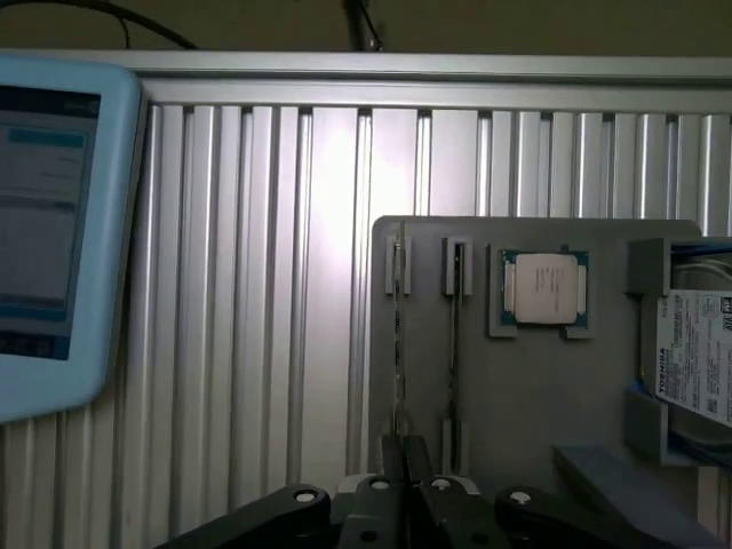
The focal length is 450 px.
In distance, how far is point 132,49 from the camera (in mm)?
305

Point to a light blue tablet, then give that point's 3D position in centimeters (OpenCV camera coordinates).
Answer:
[57, 229], at (-18.8, -3.1, 27.3)

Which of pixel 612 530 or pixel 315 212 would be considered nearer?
pixel 612 530

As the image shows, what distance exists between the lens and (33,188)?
0.276 metres

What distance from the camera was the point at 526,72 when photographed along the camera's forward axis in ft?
0.961

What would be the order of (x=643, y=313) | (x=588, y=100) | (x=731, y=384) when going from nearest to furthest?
(x=731, y=384), (x=643, y=313), (x=588, y=100)

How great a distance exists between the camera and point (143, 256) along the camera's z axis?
30.3 cm

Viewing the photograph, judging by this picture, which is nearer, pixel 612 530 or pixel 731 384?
pixel 612 530

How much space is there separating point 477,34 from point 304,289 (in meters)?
1.143

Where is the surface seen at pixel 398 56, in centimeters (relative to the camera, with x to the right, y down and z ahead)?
(2.2, -14.9, 29.8)

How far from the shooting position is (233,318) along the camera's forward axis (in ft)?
0.992

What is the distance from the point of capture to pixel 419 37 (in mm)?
1183

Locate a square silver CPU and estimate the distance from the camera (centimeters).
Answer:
(546, 287), 27.1 centimeters

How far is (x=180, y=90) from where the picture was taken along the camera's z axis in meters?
0.304

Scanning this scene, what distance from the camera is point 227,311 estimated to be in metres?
0.301

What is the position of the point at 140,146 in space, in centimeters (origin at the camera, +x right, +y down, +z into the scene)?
(-14.5, -8.6, 28.8)

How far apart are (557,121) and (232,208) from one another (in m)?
0.223

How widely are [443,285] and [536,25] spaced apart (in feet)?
3.900

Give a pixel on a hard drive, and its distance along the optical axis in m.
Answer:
(698, 356), 0.223 m

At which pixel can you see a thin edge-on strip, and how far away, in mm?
[399,344], 287 mm

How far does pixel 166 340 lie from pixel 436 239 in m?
0.192
